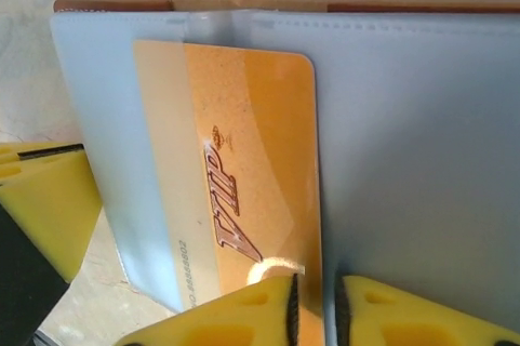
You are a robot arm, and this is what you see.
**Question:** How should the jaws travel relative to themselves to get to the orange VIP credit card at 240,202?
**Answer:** 1.8 cm left; 1.5 cm up; 1.4 cm forward.

